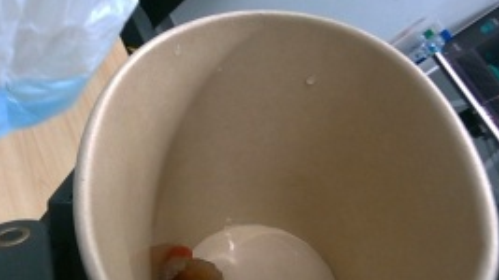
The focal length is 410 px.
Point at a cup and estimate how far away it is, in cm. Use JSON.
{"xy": [296, 187], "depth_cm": 14.5}
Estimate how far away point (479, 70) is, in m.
1.574
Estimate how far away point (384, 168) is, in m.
0.101
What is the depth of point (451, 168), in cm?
8.1
